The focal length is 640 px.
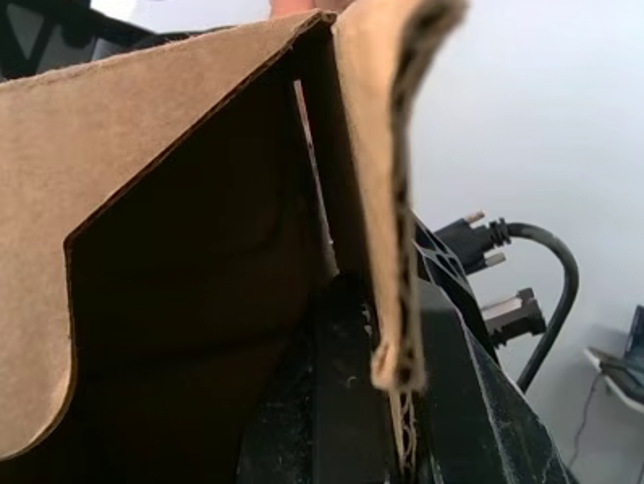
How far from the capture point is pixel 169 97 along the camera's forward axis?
6.8 cm

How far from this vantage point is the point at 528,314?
0.212m

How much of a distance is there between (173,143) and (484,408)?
43 mm

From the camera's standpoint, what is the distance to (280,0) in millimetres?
867

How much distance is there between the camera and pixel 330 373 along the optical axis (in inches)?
2.81

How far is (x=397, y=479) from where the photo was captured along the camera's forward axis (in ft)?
0.207

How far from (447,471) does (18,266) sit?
0.048 metres

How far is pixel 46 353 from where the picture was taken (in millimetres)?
63

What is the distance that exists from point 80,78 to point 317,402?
0.143ft

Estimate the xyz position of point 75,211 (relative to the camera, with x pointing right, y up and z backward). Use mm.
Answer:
(-26, 3, -66)

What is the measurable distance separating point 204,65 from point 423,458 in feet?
0.153

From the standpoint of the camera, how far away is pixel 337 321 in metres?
0.077

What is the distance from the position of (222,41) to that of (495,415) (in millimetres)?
50

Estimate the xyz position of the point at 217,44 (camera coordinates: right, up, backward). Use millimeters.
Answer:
(-11, 21, -68)

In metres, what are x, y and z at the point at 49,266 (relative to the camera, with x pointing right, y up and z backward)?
(-0.028, -0.002, -0.064)

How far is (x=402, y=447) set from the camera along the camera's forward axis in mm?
66

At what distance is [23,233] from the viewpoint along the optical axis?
6.5cm
